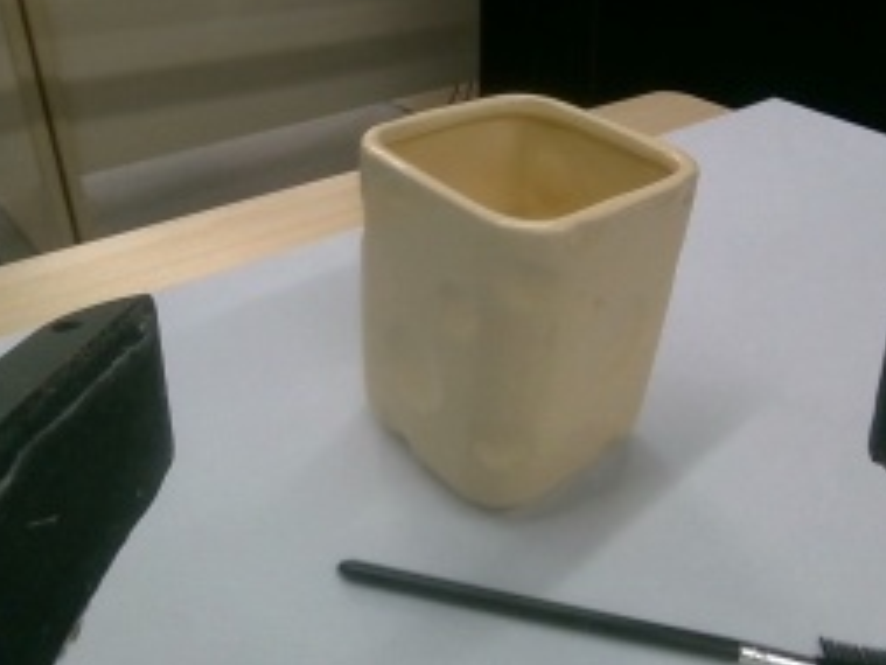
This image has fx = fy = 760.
[request] Estimate the physical length of the cup at (520, 292) from the picture. Measure in cm. Return JSON.
[reply] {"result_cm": 13.8}
[request] gripper aperture needed for the cup at (520, 292) (cm)? Return JSON.
[reply] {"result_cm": 9.6}
[request] The cup at (520, 292) is how far from the thin brush at (614, 624) (cm)? Return JSON.
[reply] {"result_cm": 10.0}
